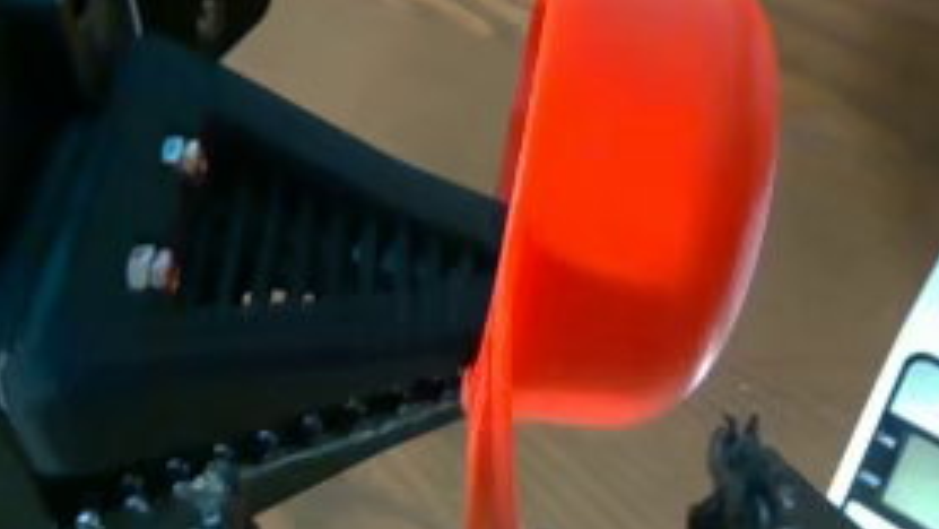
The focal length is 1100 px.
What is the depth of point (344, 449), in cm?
15.4
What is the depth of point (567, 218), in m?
0.122
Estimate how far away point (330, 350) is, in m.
0.139
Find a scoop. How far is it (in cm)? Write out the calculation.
Pixel: (649, 83)
Endpoints: (487, 339), (697, 381)
Size in pixels = sqrt((697 - 487)**2 + (381 - 339)**2) = 214 px
Physical size ~ 2.5 cm
Depth = focal length * physical size / size in pixels = 1100 * 2.5 / 214 = 12.9 cm
